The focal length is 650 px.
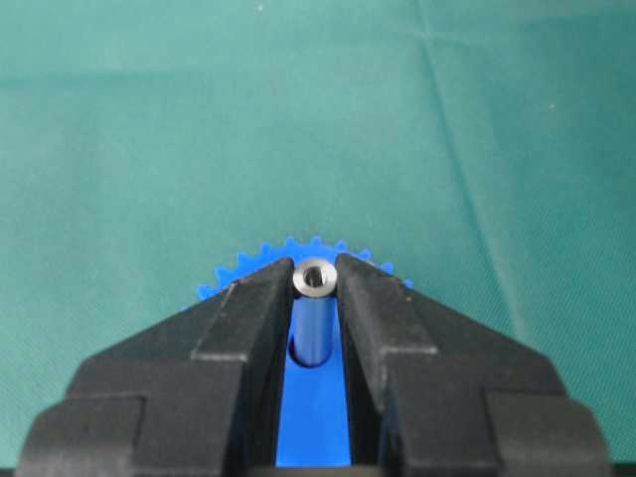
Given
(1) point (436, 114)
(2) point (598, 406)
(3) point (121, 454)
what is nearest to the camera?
(3) point (121, 454)

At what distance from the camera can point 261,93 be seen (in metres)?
0.28

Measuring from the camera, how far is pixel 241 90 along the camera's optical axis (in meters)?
0.28

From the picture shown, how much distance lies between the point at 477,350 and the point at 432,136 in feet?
0.63

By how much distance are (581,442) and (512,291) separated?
0.18m

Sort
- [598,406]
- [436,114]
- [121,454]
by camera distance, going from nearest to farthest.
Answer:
1. [121,454]
2. [598,406]
3. [436,114]

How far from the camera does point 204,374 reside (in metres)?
0.08

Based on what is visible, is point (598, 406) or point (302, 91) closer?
point (598, 406)

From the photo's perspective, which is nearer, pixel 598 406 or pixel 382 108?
pixel 598 406

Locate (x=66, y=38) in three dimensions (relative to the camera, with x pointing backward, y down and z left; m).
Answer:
(-0.284, -0.092, 0.109)

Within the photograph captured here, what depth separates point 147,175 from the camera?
25.7cm

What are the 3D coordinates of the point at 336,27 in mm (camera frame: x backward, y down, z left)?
(-292, -100, -10)

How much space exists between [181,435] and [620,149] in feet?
0.83

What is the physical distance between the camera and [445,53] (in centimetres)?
28.9

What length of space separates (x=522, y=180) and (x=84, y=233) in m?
0.17

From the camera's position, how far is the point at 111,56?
0.920 feet

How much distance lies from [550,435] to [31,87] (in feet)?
0.86

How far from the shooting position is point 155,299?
0.775 ft

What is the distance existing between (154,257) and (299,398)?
88mm

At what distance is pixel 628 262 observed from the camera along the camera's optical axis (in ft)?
0.82

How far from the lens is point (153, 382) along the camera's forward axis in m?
0.08

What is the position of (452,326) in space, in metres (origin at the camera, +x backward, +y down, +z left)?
(-0.100, 0.012, -0.021)
